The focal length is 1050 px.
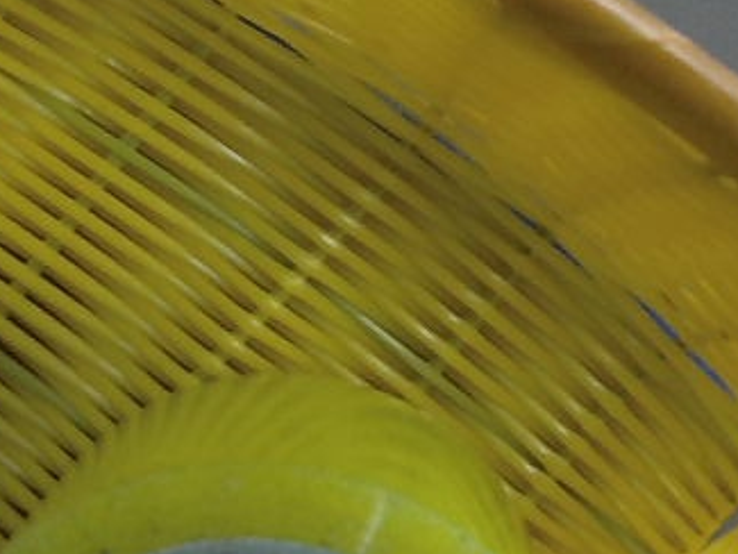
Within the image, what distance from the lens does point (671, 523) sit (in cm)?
21.0

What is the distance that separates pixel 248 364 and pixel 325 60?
0.061 m

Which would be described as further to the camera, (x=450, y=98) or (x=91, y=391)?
(x=91, y=391)

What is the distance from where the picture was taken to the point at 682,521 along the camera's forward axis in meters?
0.210

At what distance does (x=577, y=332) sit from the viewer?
0.206m

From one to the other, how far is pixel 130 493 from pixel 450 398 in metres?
0.072

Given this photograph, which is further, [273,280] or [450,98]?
[273,280]

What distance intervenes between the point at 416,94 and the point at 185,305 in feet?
0.200

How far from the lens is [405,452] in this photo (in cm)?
18.1

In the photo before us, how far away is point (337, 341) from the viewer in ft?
0.682

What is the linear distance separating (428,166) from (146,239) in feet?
0.187

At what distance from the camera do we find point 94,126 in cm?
20.4

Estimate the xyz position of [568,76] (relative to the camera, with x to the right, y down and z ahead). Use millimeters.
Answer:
(29, -30, 152)

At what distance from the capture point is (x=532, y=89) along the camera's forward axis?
163 millimetres

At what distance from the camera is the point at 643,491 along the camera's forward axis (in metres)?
0.210

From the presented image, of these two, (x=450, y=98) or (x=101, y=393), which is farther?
(x=101, y=393)

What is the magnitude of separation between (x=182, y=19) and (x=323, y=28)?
0.029 meters

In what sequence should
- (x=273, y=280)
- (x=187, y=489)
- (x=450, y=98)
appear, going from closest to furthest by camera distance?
(x=187, y=489) → (x=450, y=98) → (x=273, y=280)

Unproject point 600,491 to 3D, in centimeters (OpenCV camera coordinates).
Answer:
(4.6, 4.2, 21.0)

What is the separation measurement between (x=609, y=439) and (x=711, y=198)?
6.6cm

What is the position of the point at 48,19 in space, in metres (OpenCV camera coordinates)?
(-0.062, -0.050, 0.202)

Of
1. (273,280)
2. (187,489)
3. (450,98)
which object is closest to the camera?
(187,489)

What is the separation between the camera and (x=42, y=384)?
211 mm
